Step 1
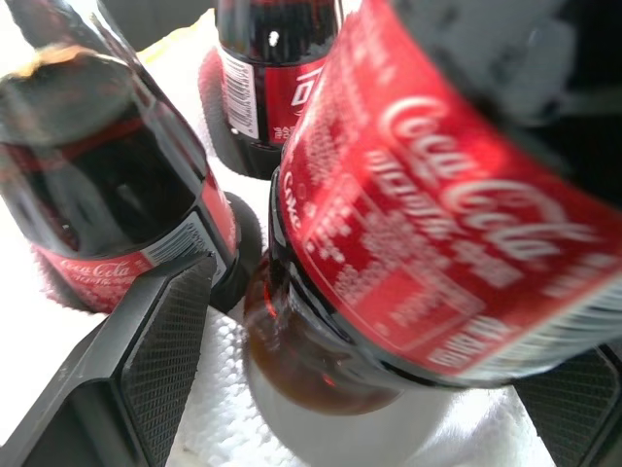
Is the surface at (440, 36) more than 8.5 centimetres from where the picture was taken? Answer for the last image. No
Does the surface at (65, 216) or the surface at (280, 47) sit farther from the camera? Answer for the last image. The surface at (280, 47)
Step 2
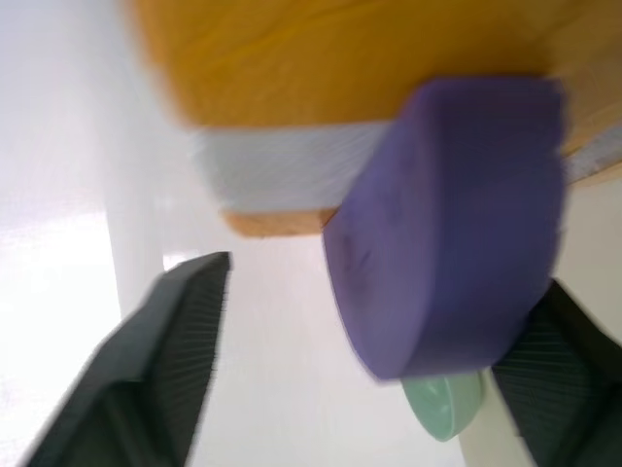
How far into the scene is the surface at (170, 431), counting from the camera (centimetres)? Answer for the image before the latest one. 7.2 centimetres
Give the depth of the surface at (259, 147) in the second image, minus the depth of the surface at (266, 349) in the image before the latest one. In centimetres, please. -2.9 centimetres
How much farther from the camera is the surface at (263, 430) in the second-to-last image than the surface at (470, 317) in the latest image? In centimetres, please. 2.2 centimetres
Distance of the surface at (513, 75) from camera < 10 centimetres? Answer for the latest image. Yes
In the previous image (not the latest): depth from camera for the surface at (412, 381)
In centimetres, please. 6.7 centimetres
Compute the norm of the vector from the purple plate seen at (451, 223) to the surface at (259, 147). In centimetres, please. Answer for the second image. 3.6 centimetres
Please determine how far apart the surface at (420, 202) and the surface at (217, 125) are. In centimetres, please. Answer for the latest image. 3.7 centimetres
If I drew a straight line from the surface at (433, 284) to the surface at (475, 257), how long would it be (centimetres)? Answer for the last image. 0.8 centimetres
